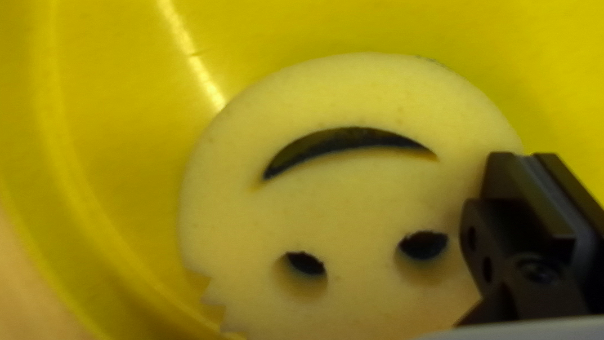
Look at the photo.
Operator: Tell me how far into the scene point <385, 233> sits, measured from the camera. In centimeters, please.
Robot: About 16.7 cm.
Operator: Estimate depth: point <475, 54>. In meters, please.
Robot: 0.191 m.
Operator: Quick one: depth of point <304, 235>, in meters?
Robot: Looks like 0.169 m.
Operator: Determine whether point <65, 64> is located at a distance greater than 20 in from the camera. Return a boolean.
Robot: false
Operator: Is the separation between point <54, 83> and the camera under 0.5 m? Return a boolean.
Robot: true
